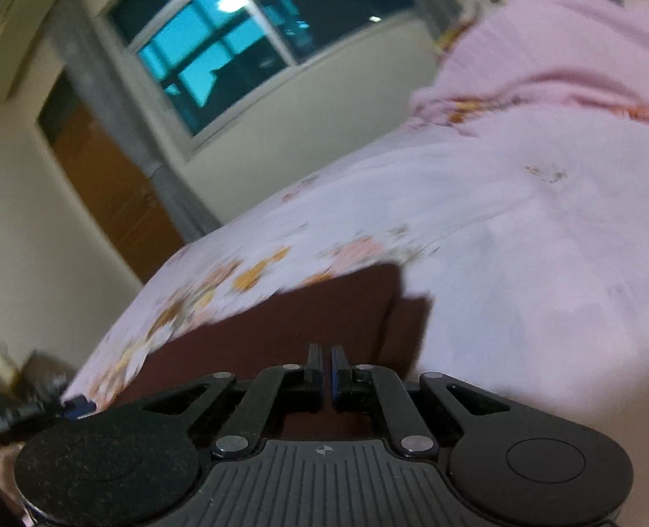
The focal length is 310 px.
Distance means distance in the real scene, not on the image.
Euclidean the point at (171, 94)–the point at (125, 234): 1.13 metres
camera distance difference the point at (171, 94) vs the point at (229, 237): 0.75 metres
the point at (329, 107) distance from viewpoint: 1.50 metres
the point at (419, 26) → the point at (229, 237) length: 1.38 metres
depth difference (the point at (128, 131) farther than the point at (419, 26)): 0.32 metres
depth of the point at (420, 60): 1.28 metres
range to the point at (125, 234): 2.09 metres
